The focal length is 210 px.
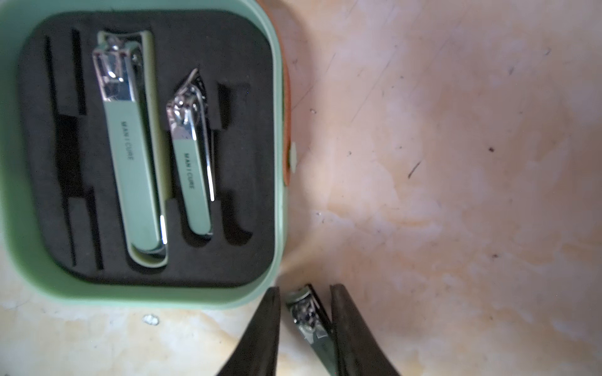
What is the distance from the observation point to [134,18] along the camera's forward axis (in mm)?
78

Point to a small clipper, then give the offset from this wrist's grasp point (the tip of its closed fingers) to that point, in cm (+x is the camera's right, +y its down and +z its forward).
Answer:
(309,320), offset (0.4, 0.7, 0.2)

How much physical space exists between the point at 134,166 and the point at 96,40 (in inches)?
1.78

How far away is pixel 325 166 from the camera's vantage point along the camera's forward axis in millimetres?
95

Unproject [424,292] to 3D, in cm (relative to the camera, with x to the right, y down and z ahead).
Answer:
(5.8, 4.7, 9.9)

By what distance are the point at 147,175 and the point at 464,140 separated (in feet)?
0.44

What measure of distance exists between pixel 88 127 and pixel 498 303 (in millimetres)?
193

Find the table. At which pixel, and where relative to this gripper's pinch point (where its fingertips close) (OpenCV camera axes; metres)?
[456, 163], offset (0.069, -0.060, -0.002)

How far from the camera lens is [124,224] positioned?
0.290ft

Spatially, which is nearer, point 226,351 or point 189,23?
point 189,23

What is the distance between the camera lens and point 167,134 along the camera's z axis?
0.09 meters

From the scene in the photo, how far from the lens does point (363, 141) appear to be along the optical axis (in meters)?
0.09

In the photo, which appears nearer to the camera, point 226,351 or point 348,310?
point 348,310

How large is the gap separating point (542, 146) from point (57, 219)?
20.8 cm

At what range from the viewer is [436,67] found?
91 mm

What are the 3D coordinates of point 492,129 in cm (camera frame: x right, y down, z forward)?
(8.4, -2.3, 9.2)

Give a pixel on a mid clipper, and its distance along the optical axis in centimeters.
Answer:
(192, 169), 8.5 centimeters

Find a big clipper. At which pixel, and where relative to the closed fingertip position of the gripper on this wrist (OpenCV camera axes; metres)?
(133,163), offset (-0.067, -0.059, -0.011)

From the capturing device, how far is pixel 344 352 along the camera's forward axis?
0.07 m

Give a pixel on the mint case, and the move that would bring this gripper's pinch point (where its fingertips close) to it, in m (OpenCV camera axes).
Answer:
[143, 298], offset (-0.067, -0.006, -0.006)

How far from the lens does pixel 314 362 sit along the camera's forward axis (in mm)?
103
